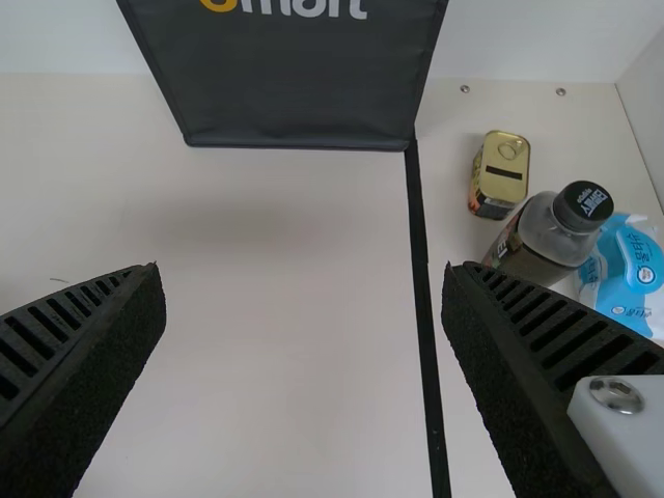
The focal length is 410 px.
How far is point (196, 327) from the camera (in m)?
0.44
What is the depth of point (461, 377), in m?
0.42
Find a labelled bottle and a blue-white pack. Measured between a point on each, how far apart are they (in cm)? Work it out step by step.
Labelled bottle: at (547, 241), depth ≈ 34.2 cm
Blue-white pack: at (618, 282), depth ≈ 40.7 cm
Gap in the image plane ≈ 11.5 cm
Depth gap = 40.7 − 34.2 = 6.5 cm
Straight-line distance = √(gap in the image plane² + depth gap²) = √(11.5² + 6.5²) = 13.2 cm
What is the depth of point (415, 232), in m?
0.49
